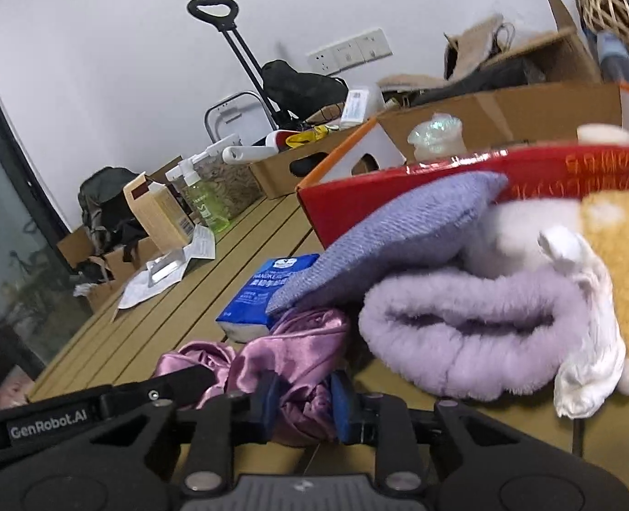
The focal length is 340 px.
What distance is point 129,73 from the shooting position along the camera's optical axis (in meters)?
1.173

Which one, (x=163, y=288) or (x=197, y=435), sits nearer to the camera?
(x=197, y=435)

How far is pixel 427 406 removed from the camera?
0.133 m

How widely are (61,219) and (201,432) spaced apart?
6.066 feet

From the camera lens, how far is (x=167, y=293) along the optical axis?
15.64 inches

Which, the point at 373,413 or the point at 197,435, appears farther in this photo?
the point at 373,413

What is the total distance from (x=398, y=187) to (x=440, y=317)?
0.321 ft

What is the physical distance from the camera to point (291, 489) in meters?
0.051

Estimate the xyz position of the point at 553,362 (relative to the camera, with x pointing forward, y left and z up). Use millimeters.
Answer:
(85, -76, -31)

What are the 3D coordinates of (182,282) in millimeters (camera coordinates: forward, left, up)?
(403, 165, -30)

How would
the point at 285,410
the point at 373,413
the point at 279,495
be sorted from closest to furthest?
the point at 279,495, the point at 373,413, the point at 285,410

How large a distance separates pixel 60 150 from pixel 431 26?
171.4 centimetres

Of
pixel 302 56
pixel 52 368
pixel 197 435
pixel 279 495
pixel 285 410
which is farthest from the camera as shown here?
pixel 302 56

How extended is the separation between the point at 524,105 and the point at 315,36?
31.21 inches

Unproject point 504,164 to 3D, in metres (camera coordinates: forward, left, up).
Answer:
(0.160, -0.102, 0.052)

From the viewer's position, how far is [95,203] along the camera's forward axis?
1.280 metres

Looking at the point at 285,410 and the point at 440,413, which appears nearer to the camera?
the point at 440,413

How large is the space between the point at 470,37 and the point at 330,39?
19.47 inches

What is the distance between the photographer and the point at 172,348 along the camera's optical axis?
273 mm

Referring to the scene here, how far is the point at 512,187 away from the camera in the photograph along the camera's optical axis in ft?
0.540

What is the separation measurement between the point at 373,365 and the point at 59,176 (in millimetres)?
1839

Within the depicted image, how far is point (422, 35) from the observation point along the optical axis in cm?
76.1

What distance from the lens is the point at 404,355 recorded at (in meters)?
0.126
